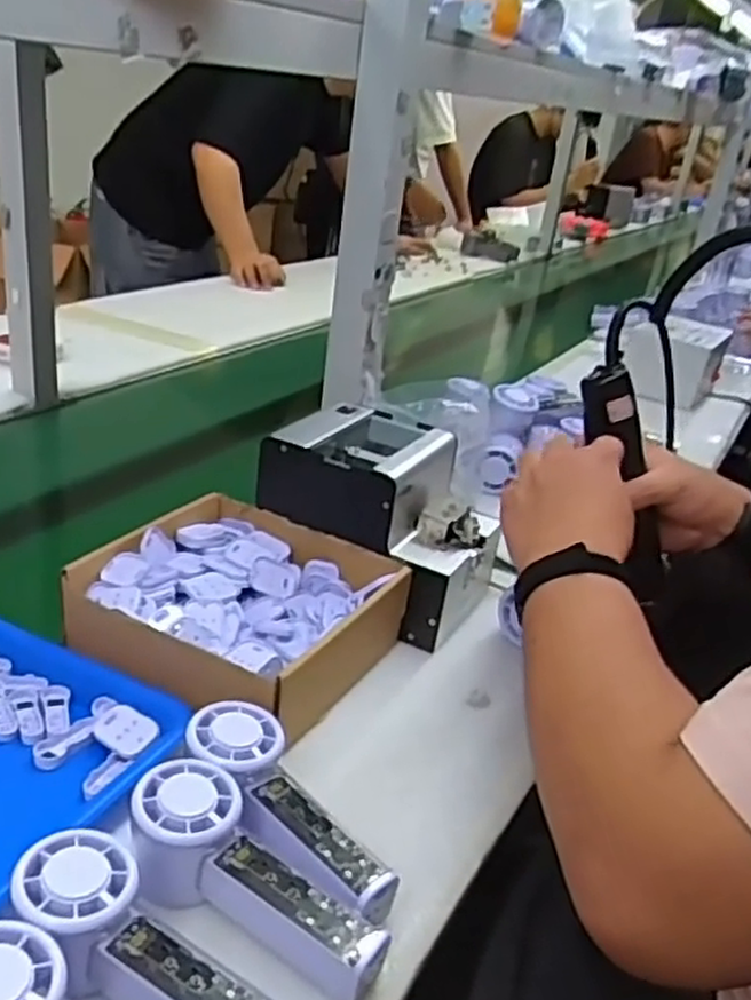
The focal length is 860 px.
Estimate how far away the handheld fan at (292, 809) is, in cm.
49.1
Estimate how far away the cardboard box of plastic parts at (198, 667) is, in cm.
65.6
